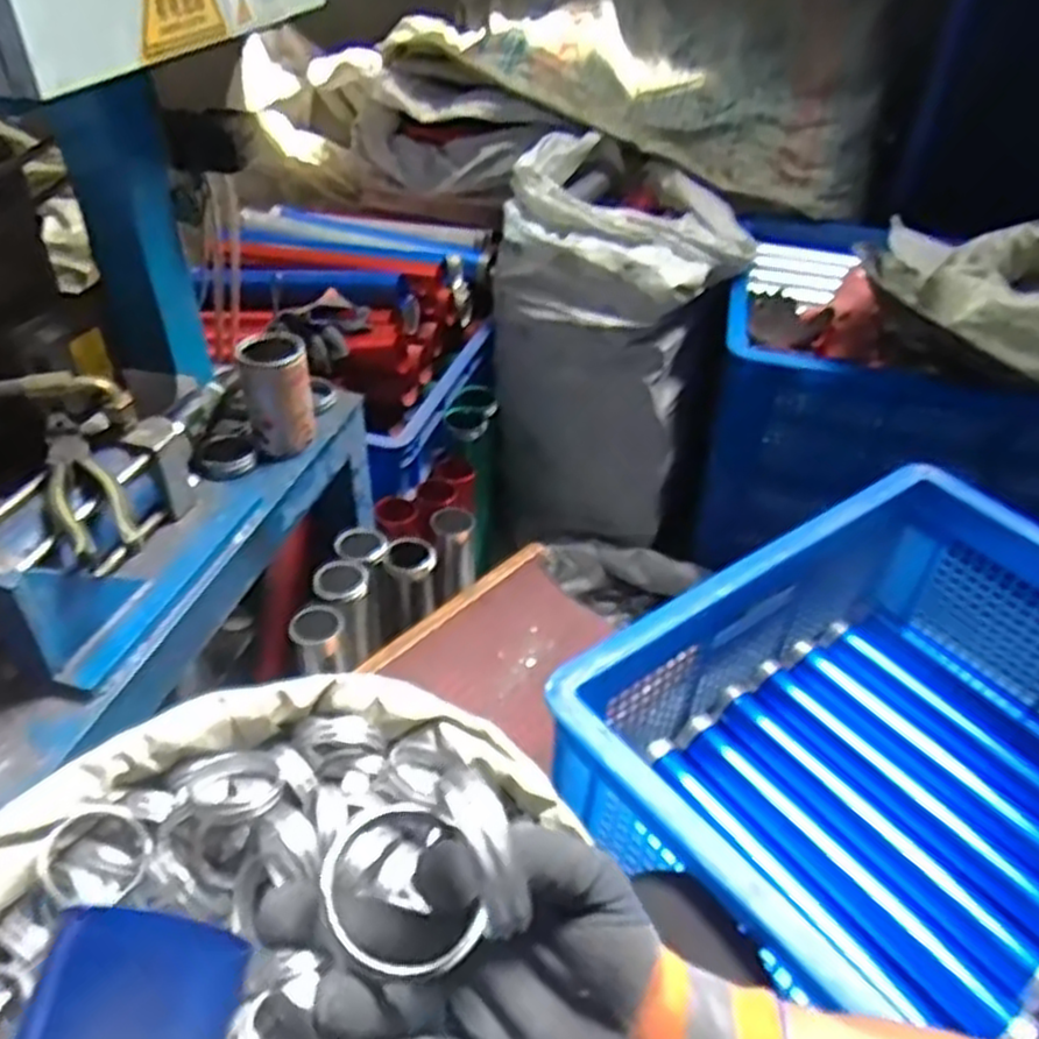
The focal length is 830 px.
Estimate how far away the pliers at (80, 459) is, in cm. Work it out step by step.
Edge pixels: (50, 421), (139, 547)
True size across the line of sight ≈ 12.3 cm
Size in the image = √((139 − 50)² + (547 − 421)²) = 154 px
Depth = focal length × true size ÷ size in the image = 830 × 12.3 ÷ 154 = 66.3 cm
